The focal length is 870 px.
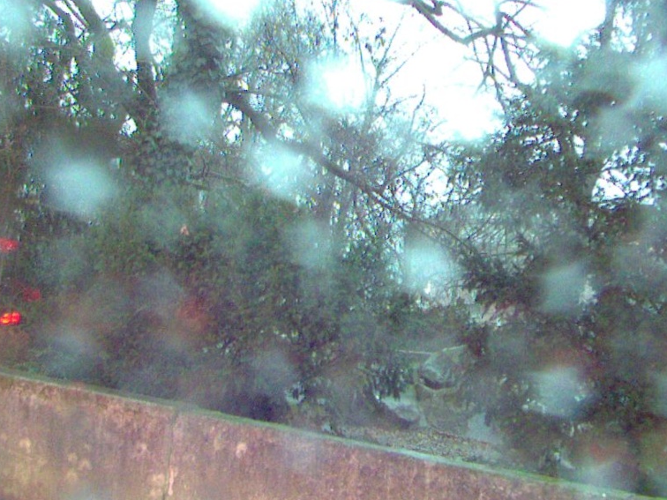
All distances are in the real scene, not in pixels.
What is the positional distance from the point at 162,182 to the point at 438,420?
40.3 ft

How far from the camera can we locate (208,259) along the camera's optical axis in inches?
244

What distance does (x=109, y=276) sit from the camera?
652cm

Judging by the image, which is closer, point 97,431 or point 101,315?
point 97,431

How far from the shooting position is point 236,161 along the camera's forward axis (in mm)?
17394

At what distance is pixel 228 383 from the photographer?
5.93 m

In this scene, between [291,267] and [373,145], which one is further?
[373,145]

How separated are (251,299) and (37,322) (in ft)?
7.45

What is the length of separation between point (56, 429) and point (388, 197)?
8656 mm

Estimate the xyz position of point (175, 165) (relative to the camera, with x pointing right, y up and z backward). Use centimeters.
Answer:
(-143, 72, -790)

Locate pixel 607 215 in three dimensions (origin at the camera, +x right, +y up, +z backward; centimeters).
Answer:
(182, 21, -588)

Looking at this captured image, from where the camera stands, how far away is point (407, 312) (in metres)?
6.32

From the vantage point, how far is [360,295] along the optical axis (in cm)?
637

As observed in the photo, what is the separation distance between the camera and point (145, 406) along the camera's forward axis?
5895 mm

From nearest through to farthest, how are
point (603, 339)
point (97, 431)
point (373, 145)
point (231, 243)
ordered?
point (97, 431), point (603, 339), point (231, 243), point (373, 145)

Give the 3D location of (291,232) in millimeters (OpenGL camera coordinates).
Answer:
(-299, 114, -6175)

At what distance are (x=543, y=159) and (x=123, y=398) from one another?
137 inches

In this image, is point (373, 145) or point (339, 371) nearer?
point (339, 371)

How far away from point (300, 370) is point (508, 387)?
1.41 metres

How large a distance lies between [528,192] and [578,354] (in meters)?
1.36

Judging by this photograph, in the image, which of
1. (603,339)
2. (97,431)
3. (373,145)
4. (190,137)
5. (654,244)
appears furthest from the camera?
(373,145)

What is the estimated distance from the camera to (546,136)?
16.6ft

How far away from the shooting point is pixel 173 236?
6358 millimetres
